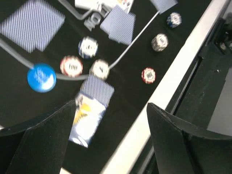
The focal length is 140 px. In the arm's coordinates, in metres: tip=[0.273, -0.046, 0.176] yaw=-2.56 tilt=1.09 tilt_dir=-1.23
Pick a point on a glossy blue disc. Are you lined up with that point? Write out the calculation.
Glossy blue disc: pixel (41, 76)
Spot straight below the gripper: (83, 107)
Error right in the picture: about -0.079 m
Error up in the picture: about 0.056 m
Picture right, in the arm's axes = (cos(yaw), sin(yaw)) = (cos(-2.56), sin(-2.56)) = (-0.836, -0.549)
Picture up, in the arm's axes = (-sin(yaw), cos(yaw)) = (0.549, -0.836)
Move = error right * picture right + error up * picture up = -0.079 * (-0.836, -0.549) + 0.056 * (0.549, -0.836) = (0.097, -0.003) m
Goal = tip + move = (0.273, -0.046) + (0.097, -0.003) = (0.370, -0.049) m
Length of the move = sqrt(0.097^2 + (-0.003)^2) = 0.097 m
Lined up (within 0.02 m)? 0.097 >= 0.02, so no
